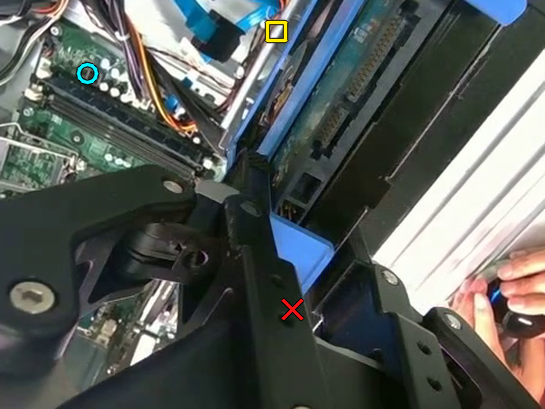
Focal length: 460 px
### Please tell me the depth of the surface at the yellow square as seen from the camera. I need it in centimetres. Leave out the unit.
22.9

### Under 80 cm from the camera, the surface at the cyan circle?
yes

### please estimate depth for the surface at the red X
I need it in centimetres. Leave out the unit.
8.3

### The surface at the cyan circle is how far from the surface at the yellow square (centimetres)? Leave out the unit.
19.6

